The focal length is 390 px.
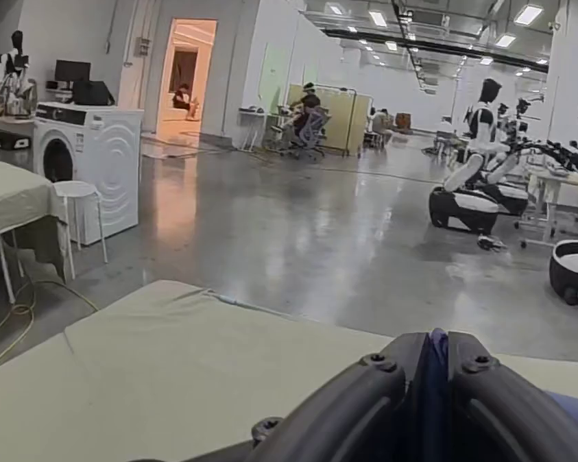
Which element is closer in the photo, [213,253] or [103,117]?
[103,117]

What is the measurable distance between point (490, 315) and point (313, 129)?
5502 mm

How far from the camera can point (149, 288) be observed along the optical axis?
1159mm

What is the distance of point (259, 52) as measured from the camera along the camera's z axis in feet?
23.176

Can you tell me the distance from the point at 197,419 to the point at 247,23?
7269 mm

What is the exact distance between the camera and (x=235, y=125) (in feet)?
23.799

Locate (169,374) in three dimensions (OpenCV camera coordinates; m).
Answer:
(-0.272, 0.302, 0.805)

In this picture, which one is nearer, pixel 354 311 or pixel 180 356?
pixel 180 356

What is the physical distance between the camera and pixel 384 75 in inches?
313.53

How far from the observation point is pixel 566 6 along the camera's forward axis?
415.0 cm

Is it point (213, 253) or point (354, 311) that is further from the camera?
point (213, 253)

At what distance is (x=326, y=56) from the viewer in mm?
8236

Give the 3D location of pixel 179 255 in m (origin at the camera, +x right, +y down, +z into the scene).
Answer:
(-0.745, 0.173, 2.634)

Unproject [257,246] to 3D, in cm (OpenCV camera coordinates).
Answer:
(-23.9, 11.6, 296.8)

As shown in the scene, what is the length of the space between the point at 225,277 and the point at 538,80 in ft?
26.024

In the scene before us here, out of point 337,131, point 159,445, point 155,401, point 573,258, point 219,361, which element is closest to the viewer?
point 159,445

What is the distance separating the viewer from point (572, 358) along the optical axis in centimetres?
150.9

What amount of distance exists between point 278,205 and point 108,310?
10.413 feet

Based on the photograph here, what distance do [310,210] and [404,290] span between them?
1880mm

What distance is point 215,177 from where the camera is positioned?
199.85 inches

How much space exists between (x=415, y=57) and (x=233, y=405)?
849.4 centimetres

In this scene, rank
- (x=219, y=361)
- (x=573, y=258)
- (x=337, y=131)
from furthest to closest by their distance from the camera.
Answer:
(x=337, y=131) > (x=573, y=258) > (x=219, y=361)

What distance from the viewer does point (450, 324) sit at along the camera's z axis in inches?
76.98
